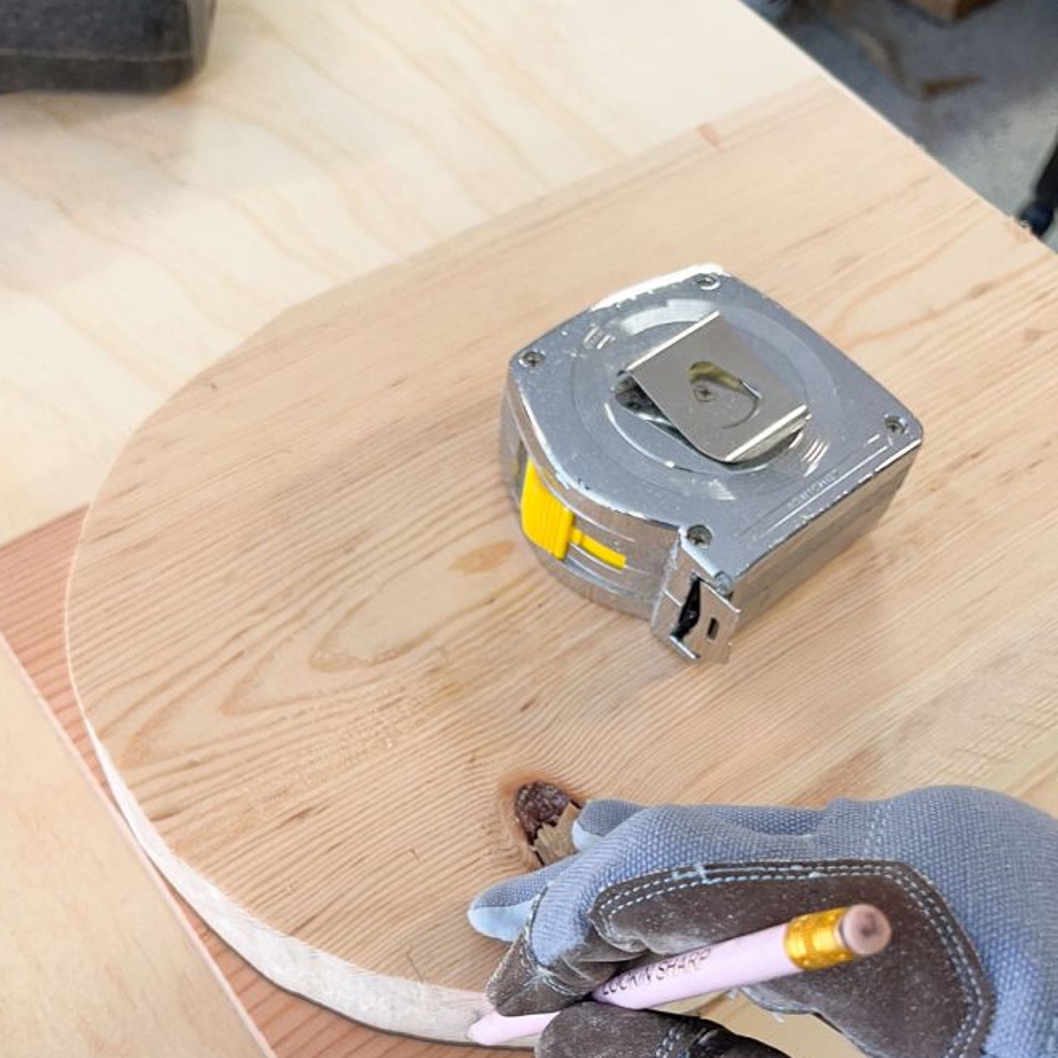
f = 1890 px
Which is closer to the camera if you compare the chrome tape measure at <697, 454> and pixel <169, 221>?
the chrome tape measure at <697, 454>

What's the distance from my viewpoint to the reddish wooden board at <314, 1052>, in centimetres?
about 43.2 centimetres

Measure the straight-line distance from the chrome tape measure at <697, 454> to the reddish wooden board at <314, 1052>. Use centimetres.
about 15.9 centimetres

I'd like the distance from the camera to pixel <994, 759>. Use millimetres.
about 421 millimetres

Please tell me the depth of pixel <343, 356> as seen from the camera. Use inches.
about 18.5 inches

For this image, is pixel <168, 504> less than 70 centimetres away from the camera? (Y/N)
Y

